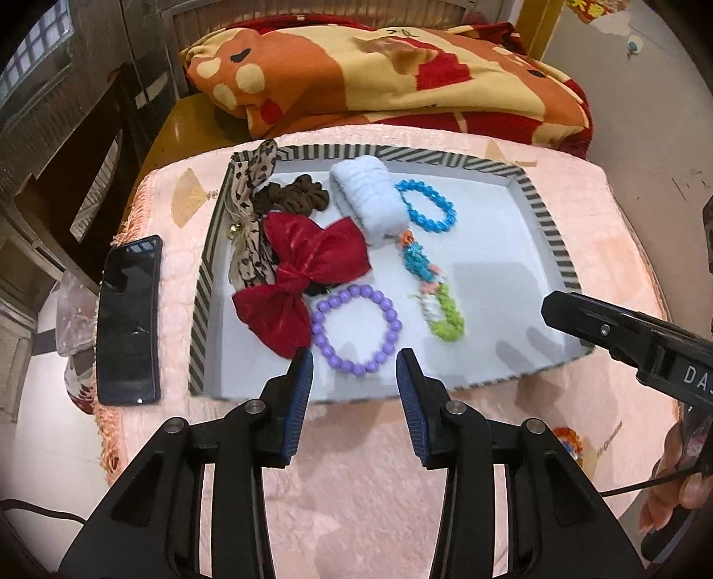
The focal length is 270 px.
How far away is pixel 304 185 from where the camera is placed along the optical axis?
0.235 meters

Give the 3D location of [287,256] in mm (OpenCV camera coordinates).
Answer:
(-45, -24, 186)

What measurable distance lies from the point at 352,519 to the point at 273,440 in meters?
0.146

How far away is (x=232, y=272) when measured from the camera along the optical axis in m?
0.206

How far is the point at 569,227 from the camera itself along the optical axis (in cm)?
28.4

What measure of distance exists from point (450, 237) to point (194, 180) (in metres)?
0.272

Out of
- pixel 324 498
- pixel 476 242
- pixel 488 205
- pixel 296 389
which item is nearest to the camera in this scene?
pixel 296 389

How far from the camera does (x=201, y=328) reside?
0.168 m

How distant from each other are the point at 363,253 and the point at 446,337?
0.298 ft

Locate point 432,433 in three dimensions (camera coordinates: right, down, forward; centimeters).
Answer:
(2.3, 4.2, 7.0)

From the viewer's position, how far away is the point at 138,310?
186mm

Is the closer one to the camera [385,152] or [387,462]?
[387,462]

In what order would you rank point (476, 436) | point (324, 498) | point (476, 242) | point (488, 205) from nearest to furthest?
point (476, 436) < point (324, 498) < point (476, 242) < point (488, 205)

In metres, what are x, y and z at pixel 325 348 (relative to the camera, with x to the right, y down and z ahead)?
(-0.019, 0.040, 0.190)

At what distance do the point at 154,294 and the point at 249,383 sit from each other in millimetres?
119

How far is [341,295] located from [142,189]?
25.4 centimetres

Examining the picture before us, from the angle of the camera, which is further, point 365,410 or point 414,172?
point 414,172

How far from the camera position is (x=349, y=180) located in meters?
0.217

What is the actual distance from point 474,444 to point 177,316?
226mm

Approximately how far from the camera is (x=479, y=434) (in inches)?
2.53

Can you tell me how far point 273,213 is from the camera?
18.3cm

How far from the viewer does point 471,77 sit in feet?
0.824

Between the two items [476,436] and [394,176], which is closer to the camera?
[476,436]
